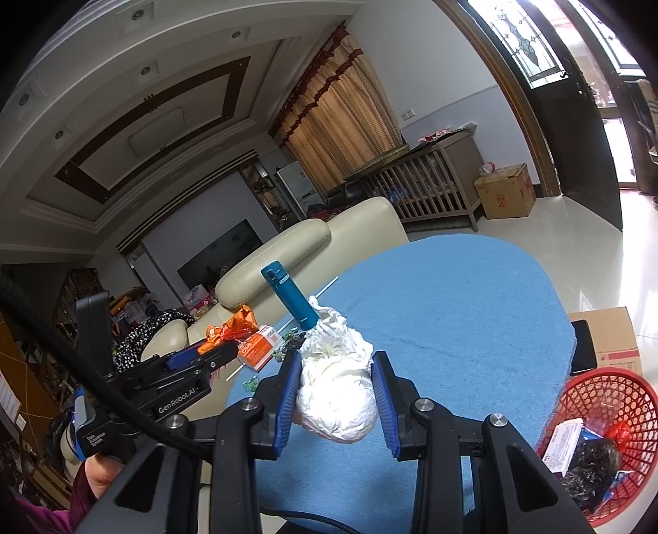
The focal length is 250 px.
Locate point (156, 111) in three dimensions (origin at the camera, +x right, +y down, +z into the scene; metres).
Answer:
(-2.076, -2.097, 1.856)

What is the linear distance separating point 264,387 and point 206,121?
14.027 ft

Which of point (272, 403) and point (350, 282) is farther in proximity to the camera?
point (350, 282)

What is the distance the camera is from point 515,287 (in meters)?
0.39

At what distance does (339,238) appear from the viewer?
102.5 centimetres

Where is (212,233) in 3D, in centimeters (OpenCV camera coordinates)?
(-218.1, -100.4, 412.7)

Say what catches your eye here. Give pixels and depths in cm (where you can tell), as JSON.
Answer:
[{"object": "red openwork plastic basket", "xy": [610, 391]}, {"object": "crumpled white plastic bag", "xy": [337, 394], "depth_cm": 9.9}]

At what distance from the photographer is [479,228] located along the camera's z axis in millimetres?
1897

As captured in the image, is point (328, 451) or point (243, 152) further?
point (243, 152)

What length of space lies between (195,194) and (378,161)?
340.6 cm

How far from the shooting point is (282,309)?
0.96 meters

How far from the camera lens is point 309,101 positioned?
118.40 inches

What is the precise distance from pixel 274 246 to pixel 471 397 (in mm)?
833

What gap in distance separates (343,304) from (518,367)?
53.1cm

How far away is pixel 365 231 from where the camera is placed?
3.506ft

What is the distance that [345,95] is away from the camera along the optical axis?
2.55m

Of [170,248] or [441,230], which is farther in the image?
[170,248]

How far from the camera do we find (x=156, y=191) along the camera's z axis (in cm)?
338.0
